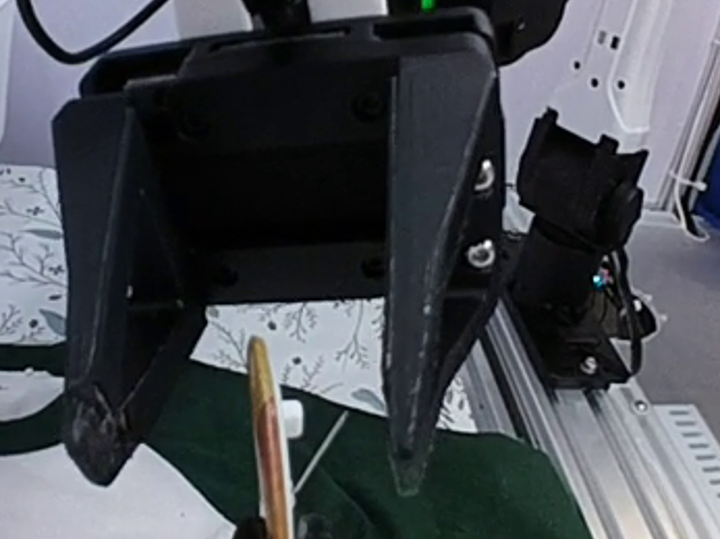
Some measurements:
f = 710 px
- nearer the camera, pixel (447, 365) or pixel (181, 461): pixel (447, 365)
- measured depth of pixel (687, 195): 74.3 centimeters
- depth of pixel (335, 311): 49.4 centimeters
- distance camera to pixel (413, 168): 12.4 centimeters
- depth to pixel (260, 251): 17.3 centimeters
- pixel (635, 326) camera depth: 44.6 centimeters
